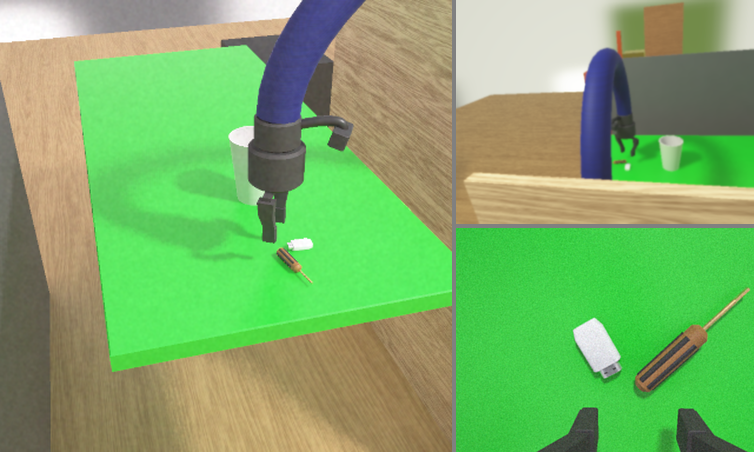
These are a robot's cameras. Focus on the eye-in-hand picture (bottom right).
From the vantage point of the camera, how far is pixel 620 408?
0.655ft

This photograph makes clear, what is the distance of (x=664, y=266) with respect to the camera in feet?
0.58

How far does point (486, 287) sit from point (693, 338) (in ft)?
0.43

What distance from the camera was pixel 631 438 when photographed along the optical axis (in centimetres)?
20.4

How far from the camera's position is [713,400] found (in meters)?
0.19

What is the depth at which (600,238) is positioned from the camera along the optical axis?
6.99 inches

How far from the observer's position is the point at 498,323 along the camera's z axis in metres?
0.19

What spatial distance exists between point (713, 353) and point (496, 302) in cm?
14.3

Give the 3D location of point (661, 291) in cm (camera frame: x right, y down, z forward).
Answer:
(3.5, -3.0, 18.1)

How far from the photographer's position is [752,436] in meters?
0.20

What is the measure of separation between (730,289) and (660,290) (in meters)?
0.04

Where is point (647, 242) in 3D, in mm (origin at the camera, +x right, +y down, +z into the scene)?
(25, -57, 176)

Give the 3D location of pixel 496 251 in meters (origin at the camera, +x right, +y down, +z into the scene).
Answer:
(-0.065, -0.053, 0.183)

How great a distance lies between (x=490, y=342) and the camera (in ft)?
0.64

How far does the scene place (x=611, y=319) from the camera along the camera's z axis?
0.19 metres
